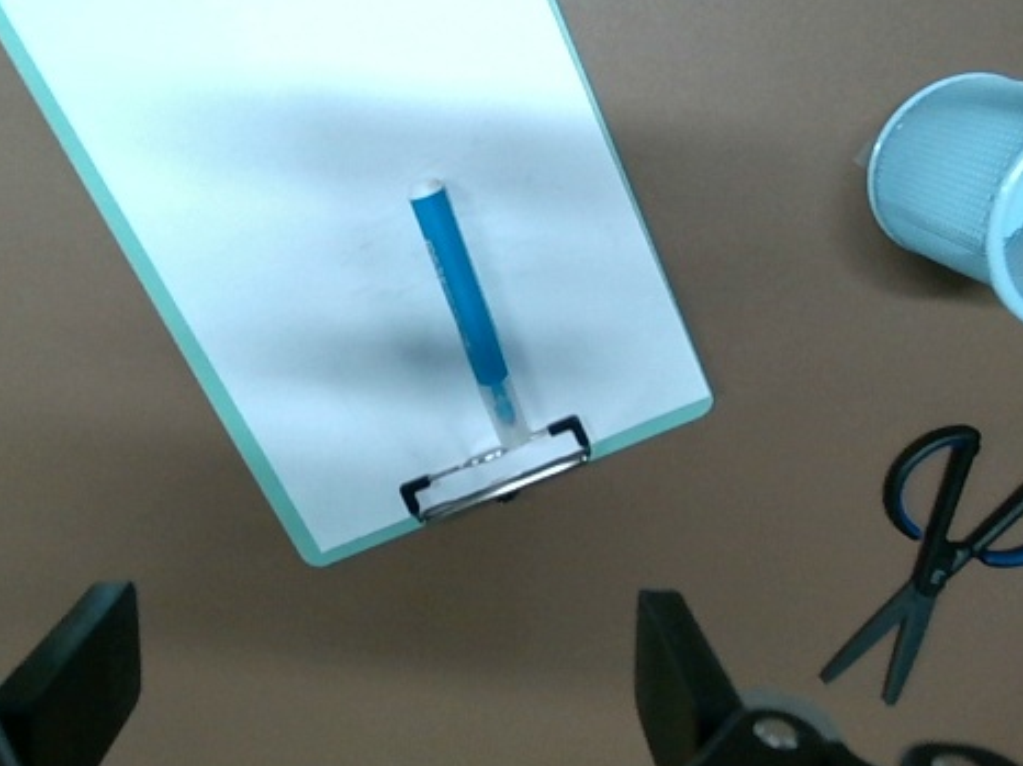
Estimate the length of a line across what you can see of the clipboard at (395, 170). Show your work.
Actual size ~ 22.0 cm
Edges: (150, 293), (582, 77)
Size in the image = sqrt((582 - 150)**2 + (293 - 77)**2) = 483 px
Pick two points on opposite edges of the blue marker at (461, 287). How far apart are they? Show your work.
Actual size ~ 13.3 cm
Edges: (423, 183), (518, 442)
Size in the image = sqrt((518 - 423)**2 + (442 - 183)**2) = 276 px
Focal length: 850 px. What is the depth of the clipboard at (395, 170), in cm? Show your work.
Depth = focal length * actual size / size in the image = 850 * 22.0 / 483 = 38.7 cm
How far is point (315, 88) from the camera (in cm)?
36.9
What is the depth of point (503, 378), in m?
0.395
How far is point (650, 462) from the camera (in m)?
0.421
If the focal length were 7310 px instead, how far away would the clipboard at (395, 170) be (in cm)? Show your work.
Depth = focal length * actual size / size in the image = 7310 * 22.0 / 483 = 333.0 cm
